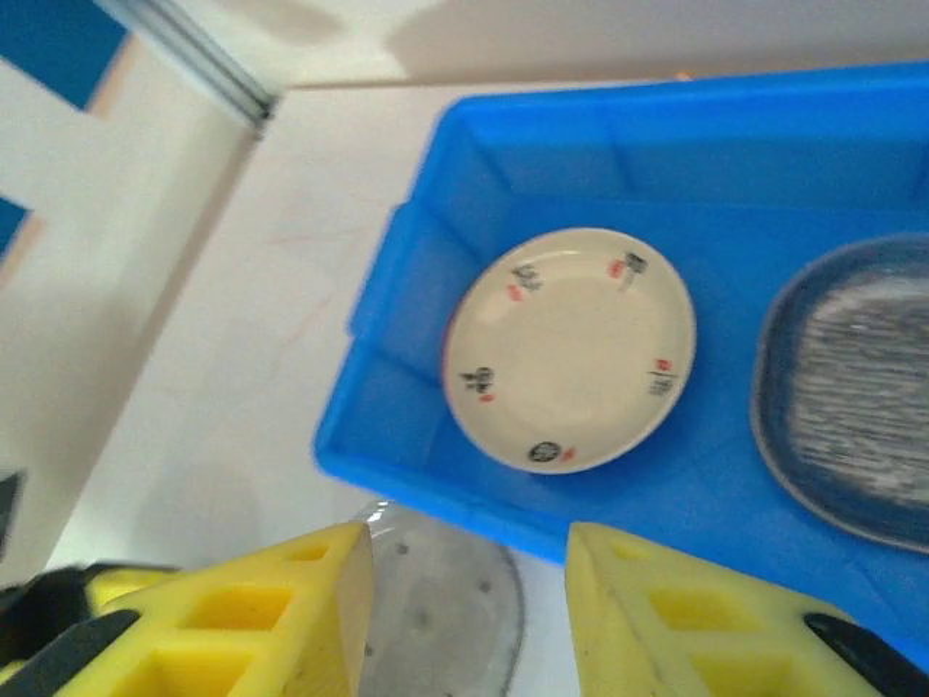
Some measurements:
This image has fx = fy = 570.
Does the cream plate at (572, 337) come in narrower than 0.08 metres? Answer: no
Which way along the image's horizontal axis does the cream plate at (572, 337) need to go to meet the dark grey plate at (839, 400)? Reply with left or right. Answer: right
